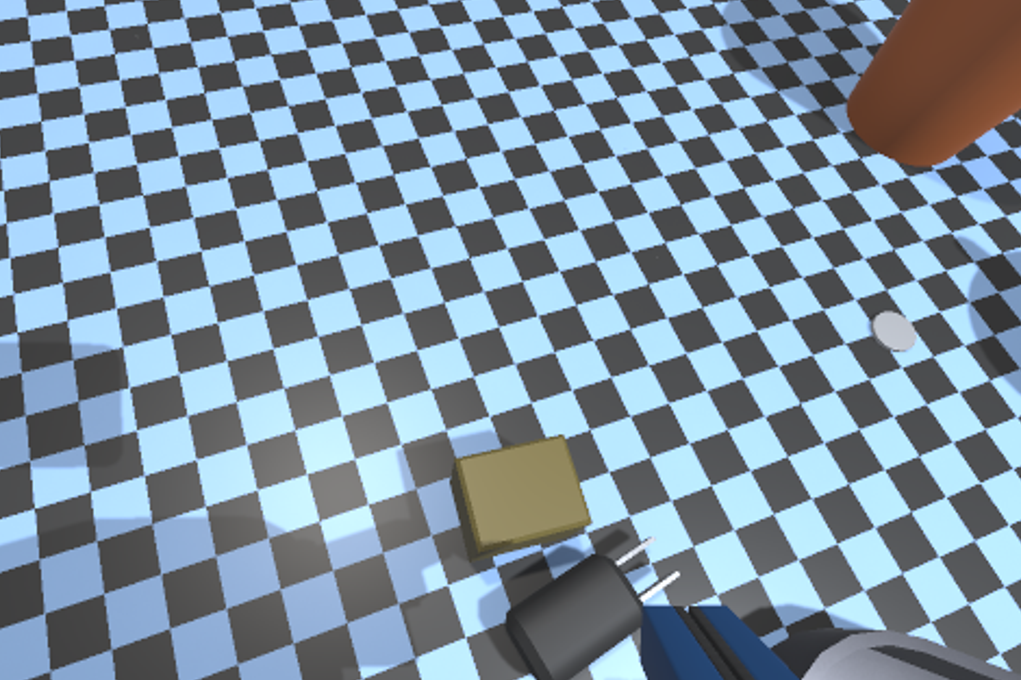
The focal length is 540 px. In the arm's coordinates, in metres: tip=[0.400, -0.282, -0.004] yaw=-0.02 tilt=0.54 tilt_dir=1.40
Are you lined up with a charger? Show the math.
Charger: pixel (578, 618)
Spot straight below the gripper: (585, 626)
Gap right in the image ~ -0.002 m
Gap up in the image ~ 0.003 m
Image right, in the arm's axes = (cos(yaw), sin(yaw)) = (cos(-0.02), sin(-0.02)) = (1.000, -0.020)
Image up, in the arm's axes = (-sin(yaw), cos(yaw)) = (0.020, 1.000)
Move = gap right * image right + gap up * image up = -0.002 * (1.000, -0.020) + 0.003 * (0.020, 1.000) = (-0.002, 0.003) m
Target = tip + move = (0.400, -0.282) + (-0.002, 0.003) = (0.398, -0.279) m
Length of the move = sqrt((-0.002)**2 + 0.003**2) = 0.004 m
Lined up (within 0.02 m)? 0.004 < 0.02, so yes
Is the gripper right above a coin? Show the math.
Coin: pixel (893, 331)
Spot straight below the gripper: (585, 626)
Gap right in the image ~ 0.147 m
Gap up in the image ~ 0.115 m
Image right, in the arm's axes = (cos(yaw), sin(yaw)) = (cos(-0.02), sin(-0.02)) = (1.000, -0.020)
Image up, in the arm's axes = (-sin(yaw), cos(yaw)) = (0.020, 1.000)
Move = gap right * image right + gap up * image up = 0.147 * (1.000, -0.020) + 0.115 * (0.020, 1.000) = (0.149, 0.112) m
Target = tip + move = (0.400, -0.282) + (0.149, 0.112) = (0.549, -0.170) m
Length of the move = sqrt(0.149**2 + 0.112**2) = 0.186 m
Lined up (within 0.02 m)? 0.186 >= 0.02, so no
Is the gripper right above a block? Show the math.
Block: pixel (518, 498)
Spot straight below the gripper: (585, 626)
Gap right in the image ~ -0.021 m
Gap up in the image ~ 0.035 m
Image right, in the arm's axes = (cos(yaw), sin(yaw)) = (cos(-0.02), sin(-0.02)) = (1.000, -0.020)
Image up, in the arm's axes = (-sin(yaw), cos(yaw)) = (0.020, 1.000)
Move = gap right * image right + gap up * image up = -0.021 * (1.000, -0.020) + 0.035 * (0.020, 1.000) = (-0.020, 0.035) m
Target = tip + move = (0.400, -0.282) + (-0.020, 0.035) = (0.380, -0.247) m
Length of the move = sqrt((-0.020)**2 + 0.035**2) = 0.040 m
Lined up (within 0.02 m)? 0.040 >= 0.02, so no
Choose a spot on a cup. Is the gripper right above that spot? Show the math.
Cup: pixel (985, 9)
Spot straight below the gripper: (585, 626)
Gap right in the image ~ 0.159 m
Gap up in the image ~ 0.218 m
Image right, in the arm's axes = (cos(yaw), sin(yaw)) = (cos(-0.02), sin(-0.02)) = (1.000, -0.020)
Image up, in the arm's axes = (-sin(yaw), cos(yaw)) = (0.020, 1.000)
Move = gap right * image right + gap up * image up = 0.159 * (1.000, -0.020) + 0.218 * (0.020, 1.000) = (0.163, 0.215) m
Target = tip + move = (0.400, -0.282) + (0.163, 0.215) = (0.563, -0.067) m
Length of the move = sqrt(0.163**2 + 0.215**2) = 0.270 m
Lined up (within 0.02 m)? 0.270 >= 0.02, so no
